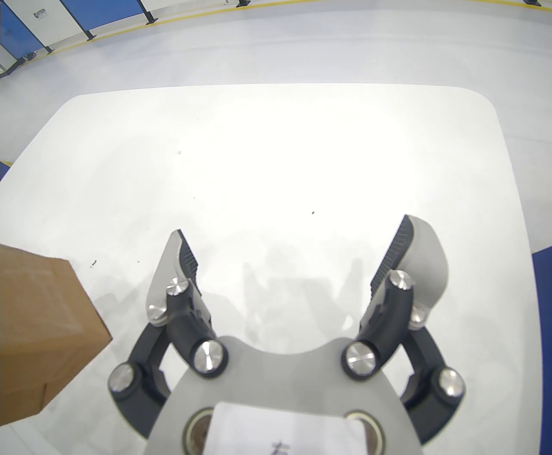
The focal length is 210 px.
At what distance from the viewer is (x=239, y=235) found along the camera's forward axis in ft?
0.848

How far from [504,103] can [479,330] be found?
5.377ft

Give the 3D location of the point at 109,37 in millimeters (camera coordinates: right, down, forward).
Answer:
(-2639, -2743, 2778)

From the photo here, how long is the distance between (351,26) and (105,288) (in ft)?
7.882

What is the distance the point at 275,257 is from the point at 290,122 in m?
0.225

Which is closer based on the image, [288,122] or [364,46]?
[288,122]

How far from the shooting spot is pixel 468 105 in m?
0.291

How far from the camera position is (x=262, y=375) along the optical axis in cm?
5.5

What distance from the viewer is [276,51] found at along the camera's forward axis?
1.700 metres

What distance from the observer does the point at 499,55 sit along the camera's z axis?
4.211ft

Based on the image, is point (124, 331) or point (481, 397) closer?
point (481, 397)

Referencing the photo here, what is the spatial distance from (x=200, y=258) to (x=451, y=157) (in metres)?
0.341

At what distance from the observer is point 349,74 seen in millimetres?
1409

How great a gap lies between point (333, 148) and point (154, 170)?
0.292 meters

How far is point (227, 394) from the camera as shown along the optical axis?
0.051 meters

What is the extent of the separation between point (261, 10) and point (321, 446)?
124.42 inches

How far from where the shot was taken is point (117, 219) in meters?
0.303

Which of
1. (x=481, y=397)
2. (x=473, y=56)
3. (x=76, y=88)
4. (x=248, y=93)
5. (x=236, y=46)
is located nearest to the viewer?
(x=481, y=397)

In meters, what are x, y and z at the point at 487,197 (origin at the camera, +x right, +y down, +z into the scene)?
(0.234, -0.024, 0.230)

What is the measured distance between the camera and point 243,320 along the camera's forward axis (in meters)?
0.214

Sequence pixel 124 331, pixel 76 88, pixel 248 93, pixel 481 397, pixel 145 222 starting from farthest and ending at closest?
pixel 76 88 > pixel 248 93 > pixel 145 222 > pixel 124 331 > pixel 481 397

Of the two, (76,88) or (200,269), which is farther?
(76,88)

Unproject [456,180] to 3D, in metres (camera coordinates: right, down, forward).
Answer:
(0.210, -0.046, 0.246)
